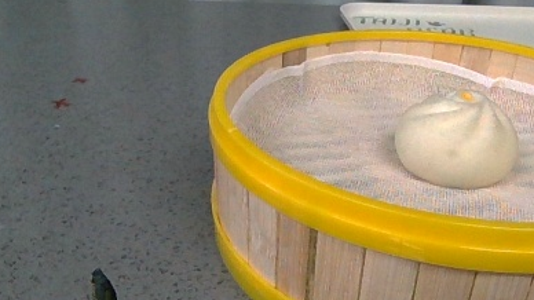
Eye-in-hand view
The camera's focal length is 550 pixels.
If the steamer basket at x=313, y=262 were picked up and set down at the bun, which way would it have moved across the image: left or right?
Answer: Right.
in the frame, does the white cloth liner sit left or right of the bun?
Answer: Left.
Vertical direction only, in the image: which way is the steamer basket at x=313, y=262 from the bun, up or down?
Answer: Down.
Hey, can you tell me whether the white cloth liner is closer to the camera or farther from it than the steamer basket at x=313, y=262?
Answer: Farther.
